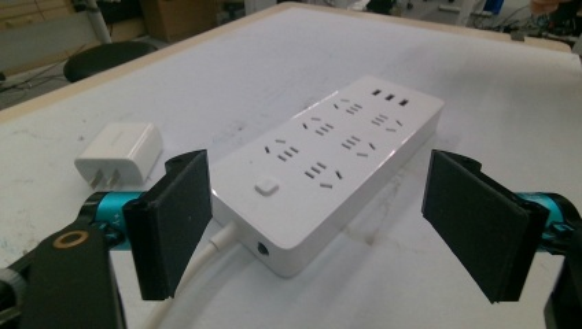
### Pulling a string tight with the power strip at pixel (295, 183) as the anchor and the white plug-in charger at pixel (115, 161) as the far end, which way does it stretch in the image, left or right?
left

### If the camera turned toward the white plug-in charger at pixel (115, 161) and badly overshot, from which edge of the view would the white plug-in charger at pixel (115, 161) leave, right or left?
right

